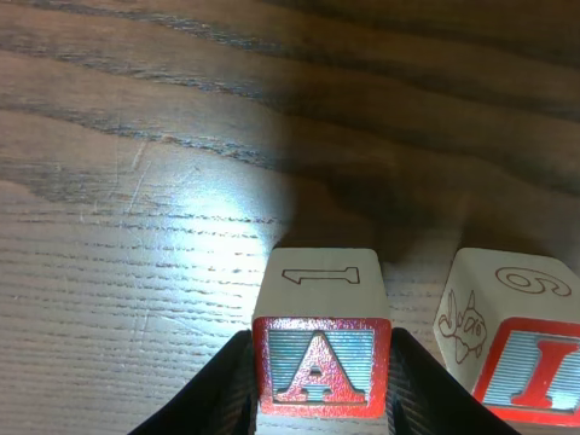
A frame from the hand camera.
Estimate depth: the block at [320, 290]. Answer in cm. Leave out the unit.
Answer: 9.0
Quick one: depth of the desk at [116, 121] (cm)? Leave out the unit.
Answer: 9.9
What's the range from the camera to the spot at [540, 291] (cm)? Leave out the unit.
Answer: 8.7
